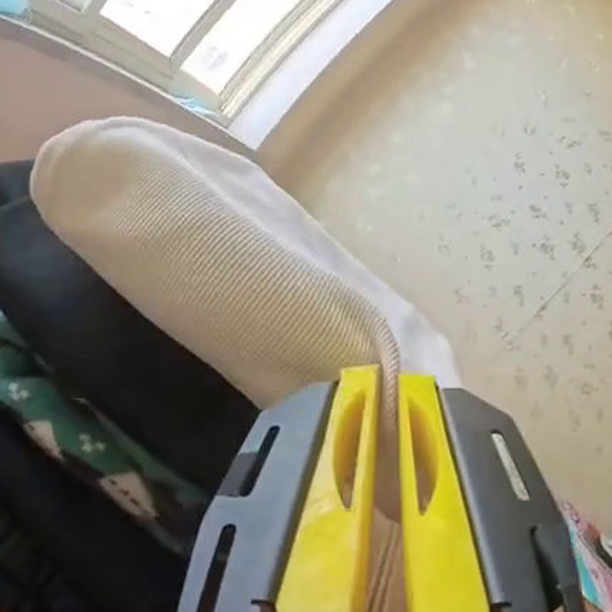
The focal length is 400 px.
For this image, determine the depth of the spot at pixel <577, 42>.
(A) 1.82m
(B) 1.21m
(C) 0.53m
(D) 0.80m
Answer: A
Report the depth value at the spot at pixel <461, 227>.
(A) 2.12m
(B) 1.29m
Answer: A
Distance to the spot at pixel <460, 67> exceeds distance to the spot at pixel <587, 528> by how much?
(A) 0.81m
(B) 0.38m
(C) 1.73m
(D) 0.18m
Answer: B
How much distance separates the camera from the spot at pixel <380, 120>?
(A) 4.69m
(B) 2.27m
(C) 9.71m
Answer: B
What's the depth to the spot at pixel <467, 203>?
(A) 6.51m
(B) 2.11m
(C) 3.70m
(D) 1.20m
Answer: B
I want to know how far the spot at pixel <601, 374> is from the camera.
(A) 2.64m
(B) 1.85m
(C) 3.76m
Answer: B
